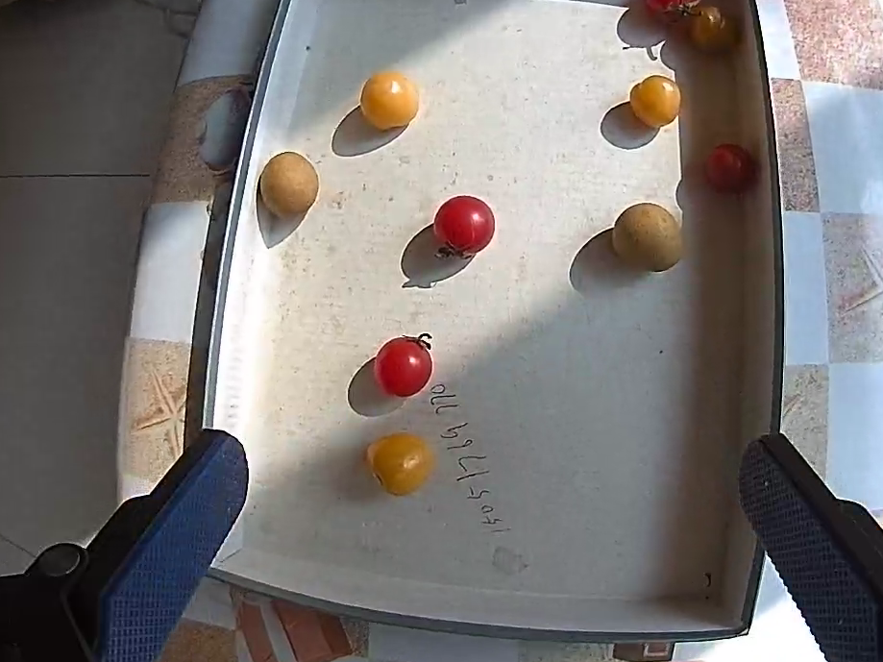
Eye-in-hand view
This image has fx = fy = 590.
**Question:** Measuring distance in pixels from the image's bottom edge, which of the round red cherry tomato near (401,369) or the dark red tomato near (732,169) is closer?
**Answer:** the round red cherry tomato

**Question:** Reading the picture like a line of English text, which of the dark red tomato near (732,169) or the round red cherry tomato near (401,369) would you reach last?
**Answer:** the dark red tomato

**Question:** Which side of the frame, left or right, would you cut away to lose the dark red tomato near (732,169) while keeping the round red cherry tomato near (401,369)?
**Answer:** right

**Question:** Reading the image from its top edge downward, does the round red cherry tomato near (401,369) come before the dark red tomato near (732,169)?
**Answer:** no

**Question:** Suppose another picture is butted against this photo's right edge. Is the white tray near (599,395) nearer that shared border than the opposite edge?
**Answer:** yes

